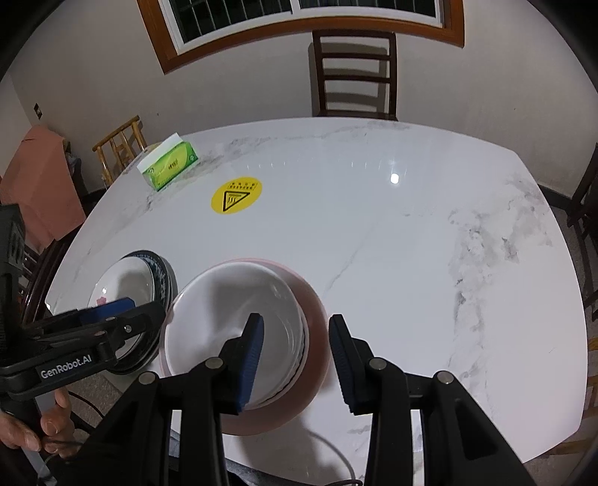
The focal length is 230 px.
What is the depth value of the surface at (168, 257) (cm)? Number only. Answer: 33.9
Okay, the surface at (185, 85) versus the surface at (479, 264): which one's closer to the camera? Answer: surface at (479, 264)
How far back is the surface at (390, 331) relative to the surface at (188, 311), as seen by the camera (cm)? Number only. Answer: 4.9
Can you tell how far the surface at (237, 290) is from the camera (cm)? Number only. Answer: 18.3
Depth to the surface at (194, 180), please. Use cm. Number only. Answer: 45.0
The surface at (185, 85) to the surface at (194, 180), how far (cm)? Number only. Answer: 98.3
